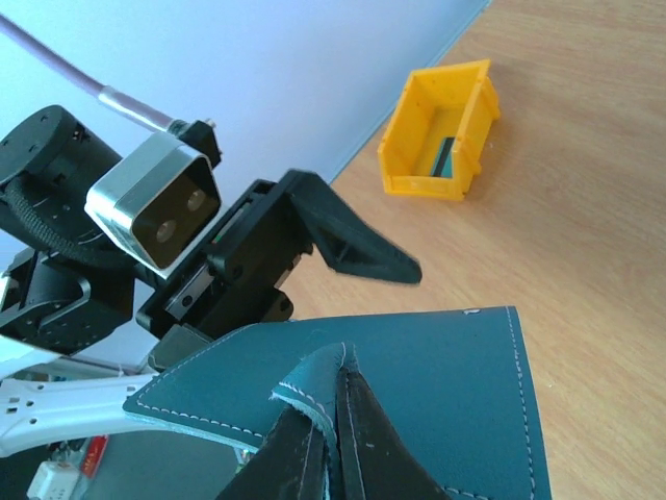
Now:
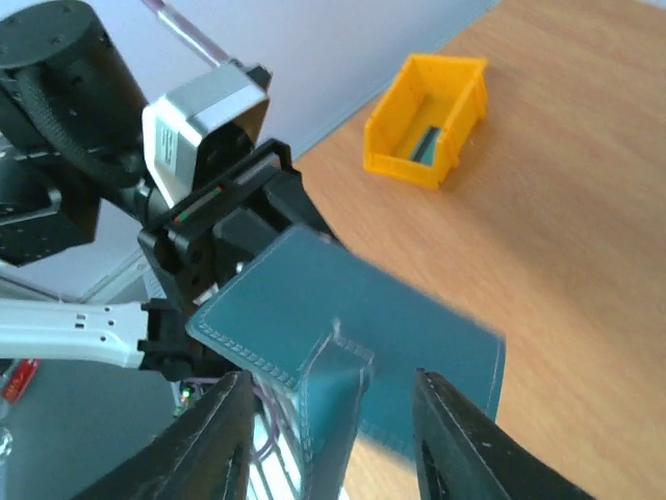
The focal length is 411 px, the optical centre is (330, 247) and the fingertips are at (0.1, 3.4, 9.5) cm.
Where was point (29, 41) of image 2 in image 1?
[15, 155]
